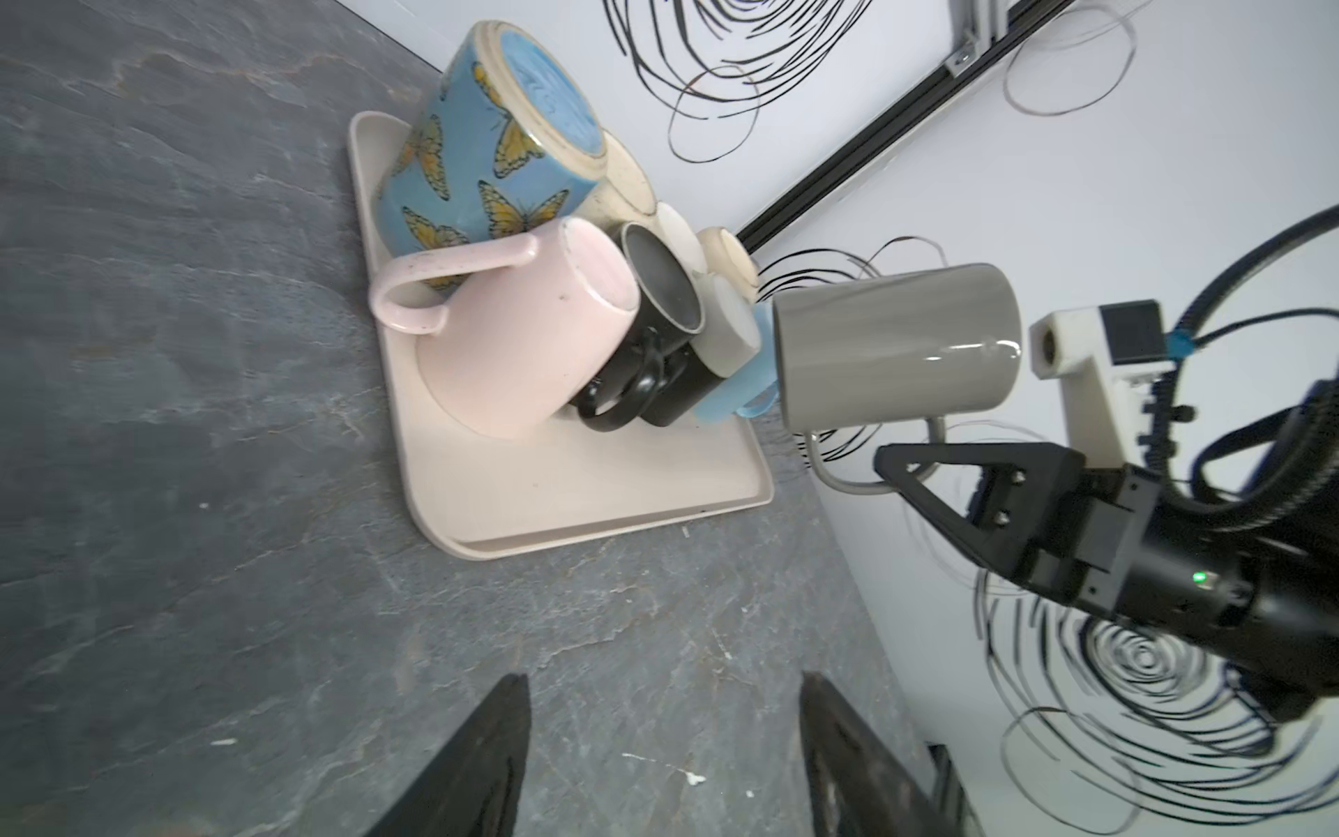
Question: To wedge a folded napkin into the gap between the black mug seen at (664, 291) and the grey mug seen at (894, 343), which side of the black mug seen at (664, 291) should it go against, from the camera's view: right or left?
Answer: right

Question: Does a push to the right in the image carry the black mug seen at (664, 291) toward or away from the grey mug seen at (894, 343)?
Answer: toward

